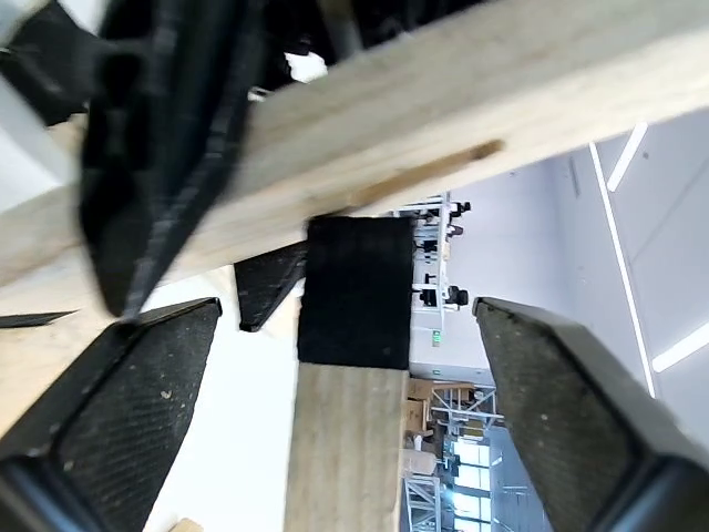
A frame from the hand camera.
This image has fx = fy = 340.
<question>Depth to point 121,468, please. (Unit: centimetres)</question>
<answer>It's about 6.0 cm away.</answer>
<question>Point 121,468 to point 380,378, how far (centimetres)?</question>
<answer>~5.2 cm</answer>
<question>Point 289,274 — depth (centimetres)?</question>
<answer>Point 289,274 sits about 13.1 cm away.</answer>
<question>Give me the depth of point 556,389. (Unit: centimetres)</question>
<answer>6.3 cm from the camera.</answer>
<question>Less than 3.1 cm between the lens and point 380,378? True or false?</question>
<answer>False.</answer>
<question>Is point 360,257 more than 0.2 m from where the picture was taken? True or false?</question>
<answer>False.</answer>
